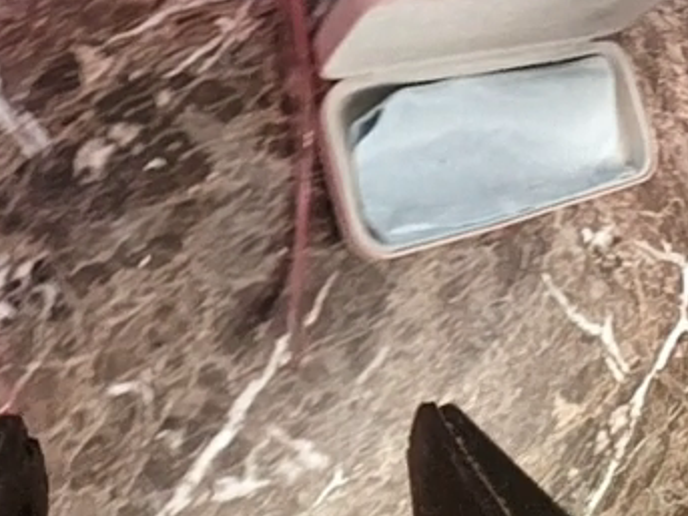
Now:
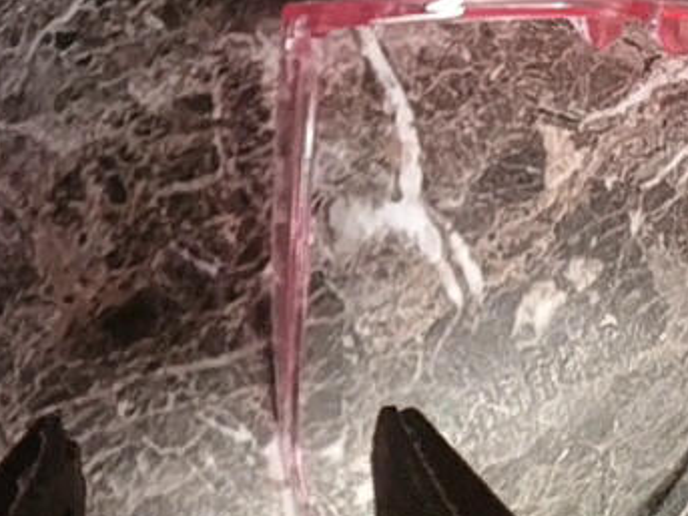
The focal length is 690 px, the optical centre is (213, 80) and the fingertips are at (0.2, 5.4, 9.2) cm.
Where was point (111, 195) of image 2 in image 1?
out of view
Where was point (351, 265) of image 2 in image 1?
out of view
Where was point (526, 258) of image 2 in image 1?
[76, 125]
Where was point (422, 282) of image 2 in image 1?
[5, 144]
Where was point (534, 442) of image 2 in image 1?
[115, 250]
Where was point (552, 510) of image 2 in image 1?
[151, 307]
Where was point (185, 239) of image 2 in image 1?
out of view
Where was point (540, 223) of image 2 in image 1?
[83, 103]
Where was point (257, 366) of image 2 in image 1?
out of view
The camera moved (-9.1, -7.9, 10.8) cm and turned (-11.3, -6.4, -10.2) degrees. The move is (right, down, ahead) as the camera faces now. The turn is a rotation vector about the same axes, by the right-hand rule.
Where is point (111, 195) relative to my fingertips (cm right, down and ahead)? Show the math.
Match in image 1: out of view, so can't triangulate
Depth ≈ 13.3 cm
Right of the camera = (x − centre x) × depth / focal length = (111 − 213) × 13.3 / 690 = -2.0 cm
Down from the camera = (y − centre y) × depth / focal length = (195 − 80) × 13.3 / 690 = 2.2 cm
From the fingertips = (right, down, depth) − fingertips = (-2.0, 2.2, 13.3) − (0.2, 5.4, 9.2) = (-2.2, -3.2, 4.1) cm
Between the fingers? no
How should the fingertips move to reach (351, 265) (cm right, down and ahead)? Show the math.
Match in image 1: out of view, so can't triangulate
Depth ≈ 13.7 cm
Right of the camera = (x − centre x) × depth / focal length = (351 − 213) × 13.7 / 690 = 2.7 cm
Down from the camera = (y − centre y) × depth / focal length = (265 − 80) × 13.7 / 690 = 3.7 cm
From the fingertips = (right, down, depth) − fingertips = (2.7, 3.7, 13.7) − (0.2, 5.4, 9.2) = (2.5, -1.7, 4.5) cm
Between the fingers? no
